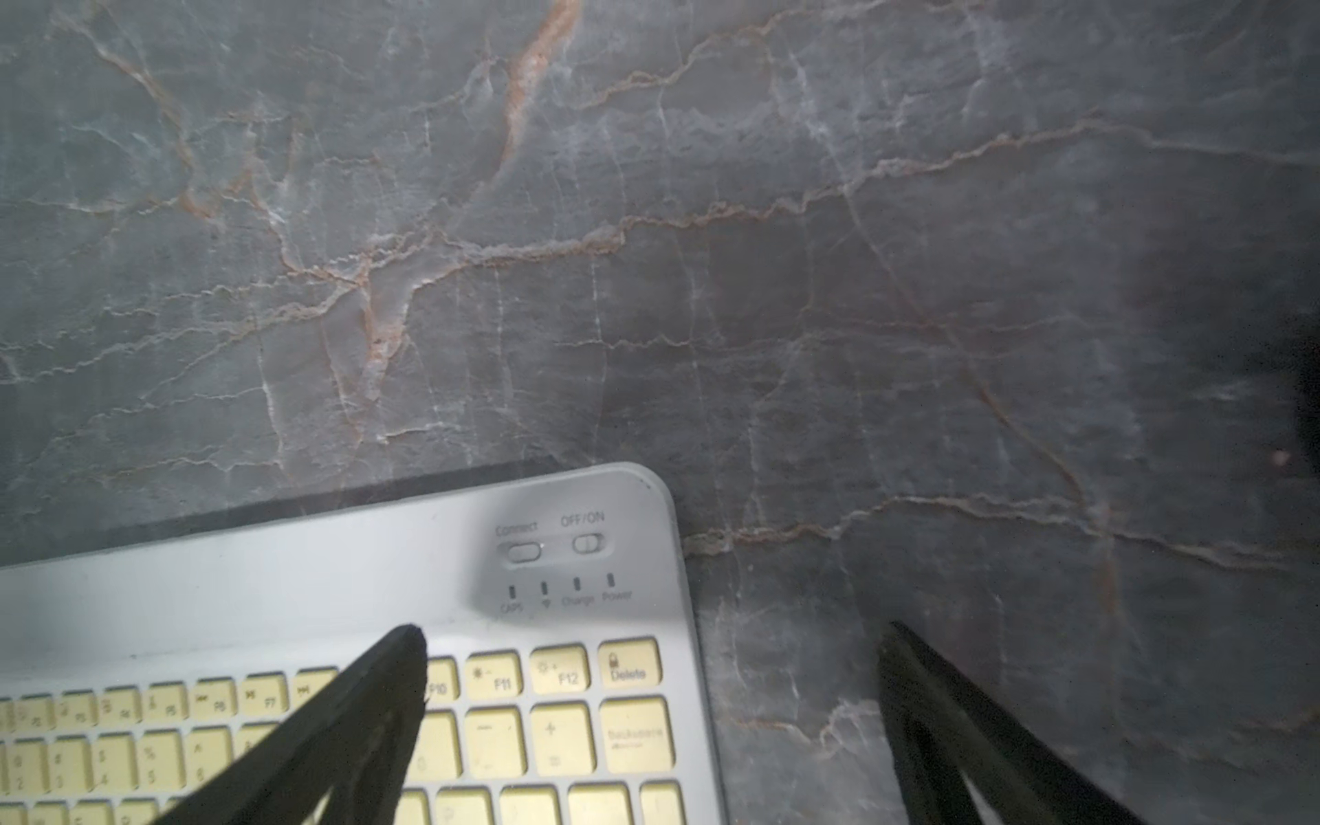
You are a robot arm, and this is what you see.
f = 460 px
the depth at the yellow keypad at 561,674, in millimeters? 108 mm.
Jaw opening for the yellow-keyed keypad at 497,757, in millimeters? It's about 14 mm across.
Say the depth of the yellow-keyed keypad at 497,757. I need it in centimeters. That's 11.0 cm.
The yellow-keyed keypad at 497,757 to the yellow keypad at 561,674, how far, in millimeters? Straight line: 25 mm.
